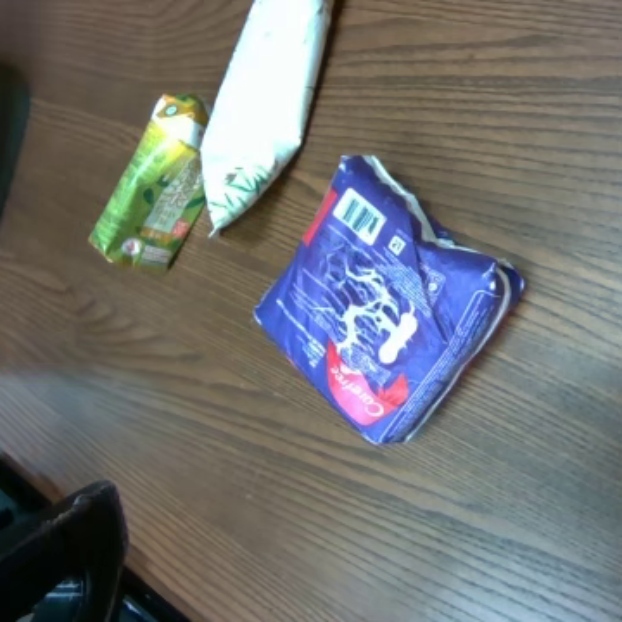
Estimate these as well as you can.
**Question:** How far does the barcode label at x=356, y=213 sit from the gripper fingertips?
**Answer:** It's 9.6 inches.

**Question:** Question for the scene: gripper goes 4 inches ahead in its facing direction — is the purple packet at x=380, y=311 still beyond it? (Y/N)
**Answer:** Y

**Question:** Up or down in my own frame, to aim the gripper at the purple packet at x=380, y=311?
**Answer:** Shift down.

